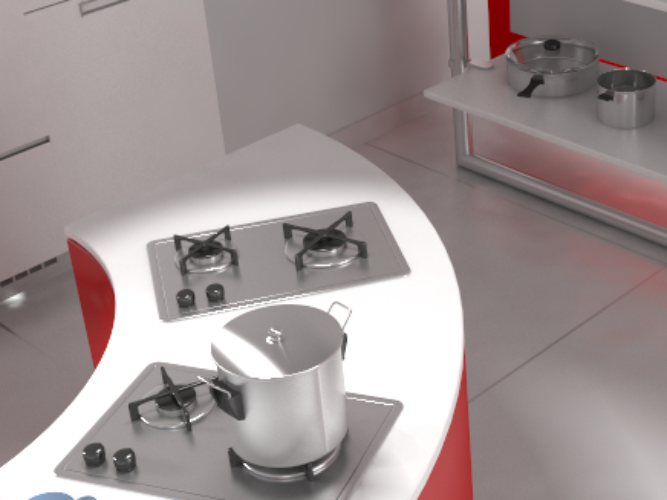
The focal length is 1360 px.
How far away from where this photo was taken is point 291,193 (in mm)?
2816

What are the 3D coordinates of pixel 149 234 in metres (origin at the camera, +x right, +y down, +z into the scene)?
(-0.36, -0.03, 2.72)

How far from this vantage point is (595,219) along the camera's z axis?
434 centimetres

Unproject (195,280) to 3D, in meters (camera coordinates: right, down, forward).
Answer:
(-0.25, 0.05, 2.54)

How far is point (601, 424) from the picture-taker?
345 centimetres

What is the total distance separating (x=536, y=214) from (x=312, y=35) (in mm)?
997

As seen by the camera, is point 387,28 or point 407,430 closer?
point 407,430

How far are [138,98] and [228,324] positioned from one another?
2.37 metres

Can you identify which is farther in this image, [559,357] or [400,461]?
[559,357]

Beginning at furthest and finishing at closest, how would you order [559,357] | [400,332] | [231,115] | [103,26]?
[231,115] > [103,26] > [559,357] > [400,332]

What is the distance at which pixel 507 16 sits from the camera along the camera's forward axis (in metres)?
5.18

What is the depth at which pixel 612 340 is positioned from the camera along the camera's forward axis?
148 inches

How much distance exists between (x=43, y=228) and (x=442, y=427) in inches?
93.8

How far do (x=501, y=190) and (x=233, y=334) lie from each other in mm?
2695

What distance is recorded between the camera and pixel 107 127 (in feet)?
14.0

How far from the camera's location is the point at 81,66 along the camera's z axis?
412 centimetres

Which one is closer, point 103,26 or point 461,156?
point 103,26

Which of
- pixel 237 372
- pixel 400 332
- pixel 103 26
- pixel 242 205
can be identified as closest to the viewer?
pixel 237 372

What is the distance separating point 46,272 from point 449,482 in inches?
96.5

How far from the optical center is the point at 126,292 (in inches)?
100.0

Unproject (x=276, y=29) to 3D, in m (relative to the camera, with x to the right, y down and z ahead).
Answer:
(-0.19, -0.74, 4.57)

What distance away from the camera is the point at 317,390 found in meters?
1.95

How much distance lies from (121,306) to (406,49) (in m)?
2.73
